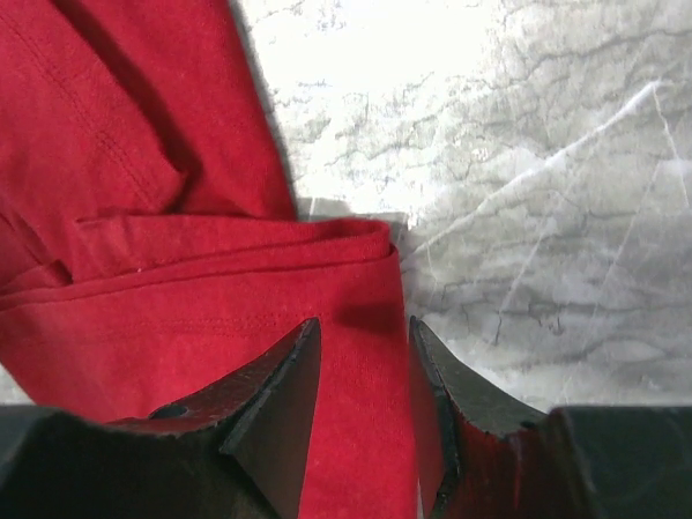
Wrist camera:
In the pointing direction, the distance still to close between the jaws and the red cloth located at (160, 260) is 4 centimetres.
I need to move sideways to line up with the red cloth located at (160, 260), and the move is 8 centimetres to the left.
